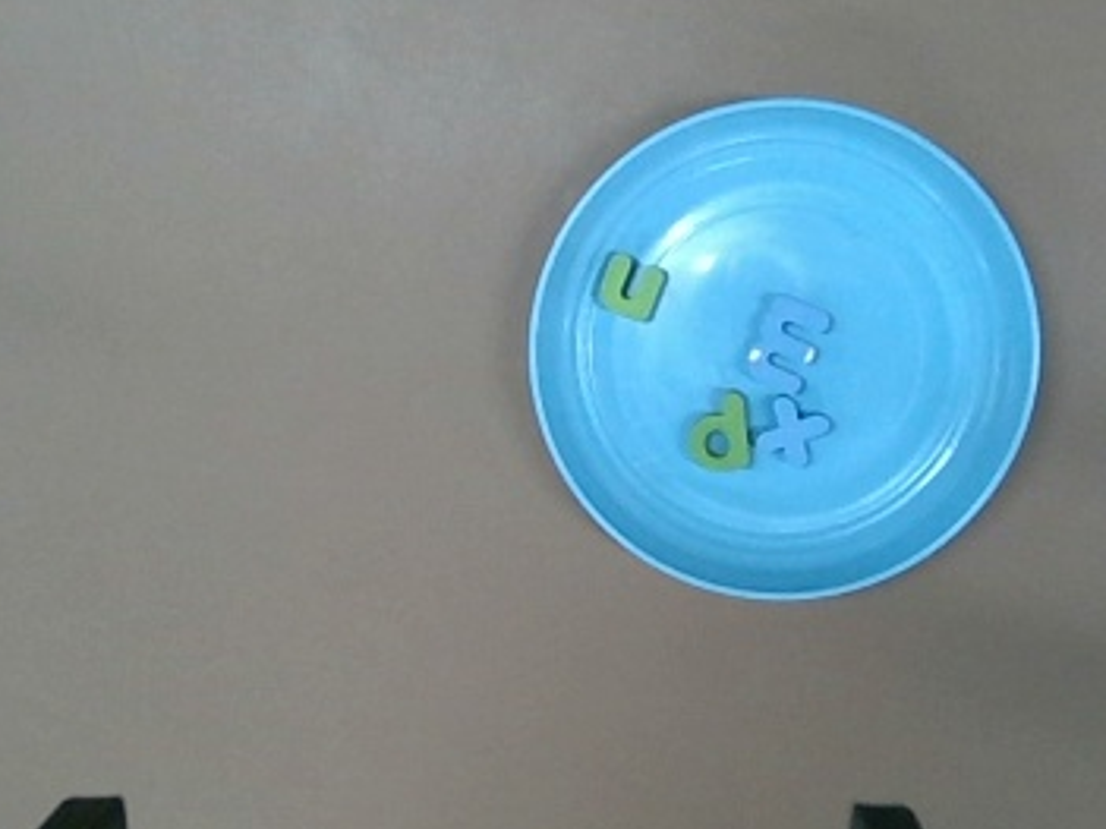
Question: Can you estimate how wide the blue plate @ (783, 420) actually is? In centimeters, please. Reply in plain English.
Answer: In reality, the blue plate @ (783, 420) is 19.9 cm wide.

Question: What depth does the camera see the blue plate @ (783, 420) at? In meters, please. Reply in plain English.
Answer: Seen from the camera, the blue plate @ (783, 420) lies at a depth of 0.501 m.

